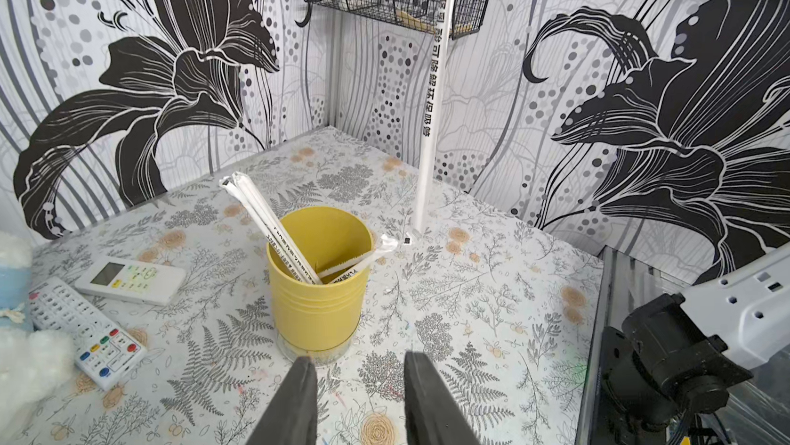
If the yellow cup near column 315, row 311 were knocked directly away from the remote near column 108, row 351, would it slide toward the left or right edge of the picture? Format: JSON
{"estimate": "right"}
Compared with the spot now at the image centre, does the remote near column 108, row 351 slip out of the picture earlier or later when the camera turns left? Format: JSON
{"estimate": "later"}
Do you disagree or agree: the gripper isn't to the right of the yellow cup near column 315, row 311 in the wrist camera image. Format: JSON
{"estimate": "disagree"}
